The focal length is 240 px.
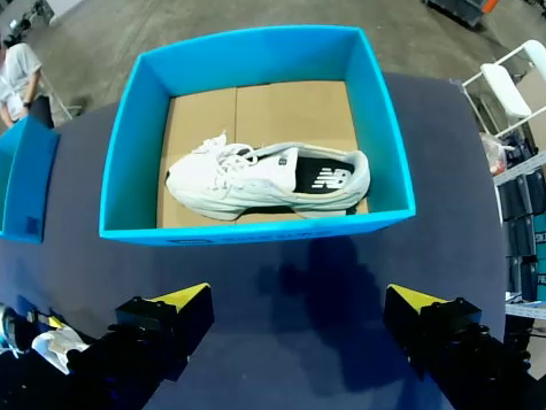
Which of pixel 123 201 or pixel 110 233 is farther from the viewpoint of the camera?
pixel 123 201

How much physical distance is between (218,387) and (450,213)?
1.689 ft

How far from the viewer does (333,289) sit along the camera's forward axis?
346 mm

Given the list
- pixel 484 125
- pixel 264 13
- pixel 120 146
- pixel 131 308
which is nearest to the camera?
pixel 131 308

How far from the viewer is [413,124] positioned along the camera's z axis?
1.298ft

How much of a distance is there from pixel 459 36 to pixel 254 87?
2.59 m

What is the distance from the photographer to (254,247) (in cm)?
36.9

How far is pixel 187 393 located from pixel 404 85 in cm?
74.7

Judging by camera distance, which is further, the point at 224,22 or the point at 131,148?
the point at 224,22

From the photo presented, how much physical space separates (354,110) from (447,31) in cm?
243.2

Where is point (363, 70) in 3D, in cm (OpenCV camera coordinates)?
(13.3, -20.5, 30.8)

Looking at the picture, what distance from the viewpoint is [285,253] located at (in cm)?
36.4

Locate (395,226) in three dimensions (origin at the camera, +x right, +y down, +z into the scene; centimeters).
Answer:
(19.9, 3.7, 35.8)

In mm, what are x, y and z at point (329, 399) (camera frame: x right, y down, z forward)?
(83, 329, 302)

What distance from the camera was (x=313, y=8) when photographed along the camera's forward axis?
1529 mm

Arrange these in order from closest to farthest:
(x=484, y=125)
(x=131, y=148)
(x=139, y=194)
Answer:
(x=131, y=148)
(x=139, y=194)
(x=484, y=125)

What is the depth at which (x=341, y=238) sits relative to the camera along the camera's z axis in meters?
0.36

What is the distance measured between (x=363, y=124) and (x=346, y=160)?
0.10 m

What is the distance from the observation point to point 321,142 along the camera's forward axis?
1.293 ft

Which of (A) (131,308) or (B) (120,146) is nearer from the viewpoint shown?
(A) (131,308)

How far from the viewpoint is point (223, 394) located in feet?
1.04

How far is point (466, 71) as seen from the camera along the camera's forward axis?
132.2 cm

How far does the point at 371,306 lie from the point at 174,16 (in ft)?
8.58
